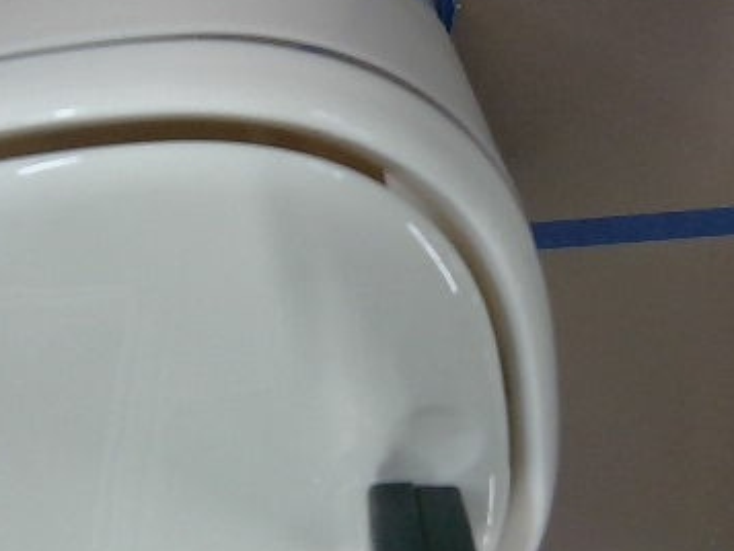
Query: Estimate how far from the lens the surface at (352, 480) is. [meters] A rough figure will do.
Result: Approx. 0.15m.
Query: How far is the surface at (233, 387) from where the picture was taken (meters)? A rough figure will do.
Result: Approx. 0.14m.
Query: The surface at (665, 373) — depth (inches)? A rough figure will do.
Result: Approx. 13in.
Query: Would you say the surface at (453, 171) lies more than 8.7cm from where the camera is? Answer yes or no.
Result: Yes.
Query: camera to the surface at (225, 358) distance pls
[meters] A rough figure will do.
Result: Approx. 0.14m.
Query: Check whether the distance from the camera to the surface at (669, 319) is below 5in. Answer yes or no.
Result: No.
